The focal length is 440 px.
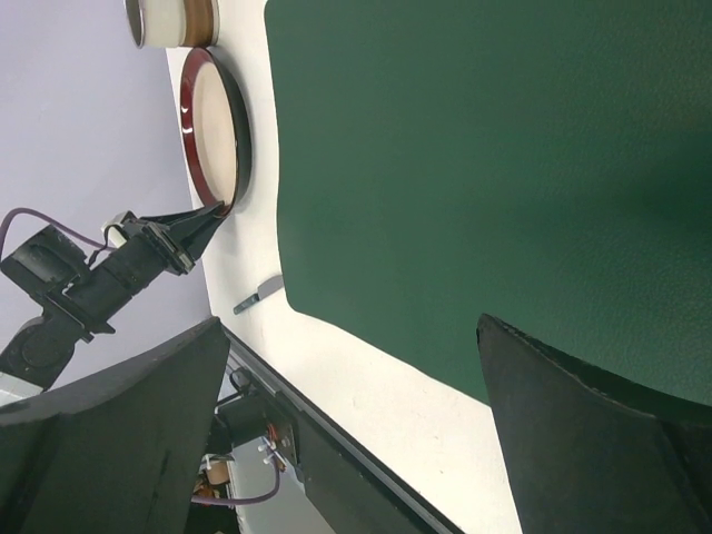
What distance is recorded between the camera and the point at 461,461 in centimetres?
32.5

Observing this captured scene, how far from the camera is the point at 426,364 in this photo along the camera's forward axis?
0.33 meters

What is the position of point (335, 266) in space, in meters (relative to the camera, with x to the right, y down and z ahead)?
(-0.017, -0.005, 0.394)

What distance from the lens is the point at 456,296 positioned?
288 mm

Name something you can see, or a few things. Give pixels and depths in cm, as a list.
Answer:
- placemat [501, 167]: 23.9 cm

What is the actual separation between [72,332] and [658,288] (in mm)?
540

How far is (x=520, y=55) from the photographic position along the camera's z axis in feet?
0.70

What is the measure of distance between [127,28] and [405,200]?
716 millimetres

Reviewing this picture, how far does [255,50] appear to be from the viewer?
1.432 feet

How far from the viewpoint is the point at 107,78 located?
2.432 feet

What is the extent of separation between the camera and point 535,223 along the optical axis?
228 mm

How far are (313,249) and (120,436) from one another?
338mm

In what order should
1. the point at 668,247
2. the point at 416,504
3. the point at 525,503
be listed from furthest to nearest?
1. the point at 416,504
2. the point at 668,247
3. the point at 525,503

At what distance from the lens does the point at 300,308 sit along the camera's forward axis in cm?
46.1

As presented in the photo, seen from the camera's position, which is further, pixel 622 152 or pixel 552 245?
pixel 552 245

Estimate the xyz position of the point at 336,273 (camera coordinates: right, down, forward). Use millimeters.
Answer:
(-16, 1, 396)

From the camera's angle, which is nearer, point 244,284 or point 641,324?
point 641,324

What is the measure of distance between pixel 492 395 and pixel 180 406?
9.1 centimetres
